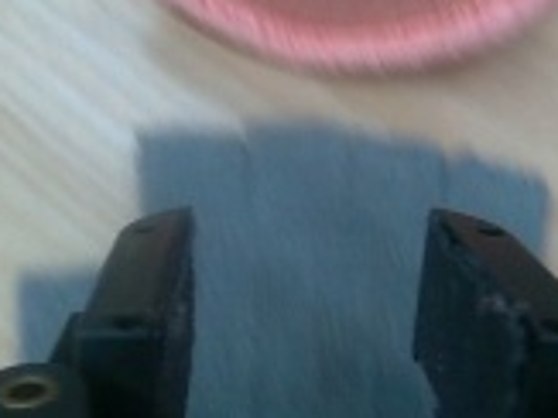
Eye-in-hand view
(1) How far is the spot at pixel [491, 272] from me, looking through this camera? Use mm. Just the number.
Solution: 87
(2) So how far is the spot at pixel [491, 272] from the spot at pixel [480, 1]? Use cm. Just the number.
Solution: 10.3
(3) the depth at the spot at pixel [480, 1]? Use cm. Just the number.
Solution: 17.3
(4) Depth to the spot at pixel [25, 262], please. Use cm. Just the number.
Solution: 16.5
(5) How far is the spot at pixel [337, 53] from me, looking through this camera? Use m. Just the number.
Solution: 0.181
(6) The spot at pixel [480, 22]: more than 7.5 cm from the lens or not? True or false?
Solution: true
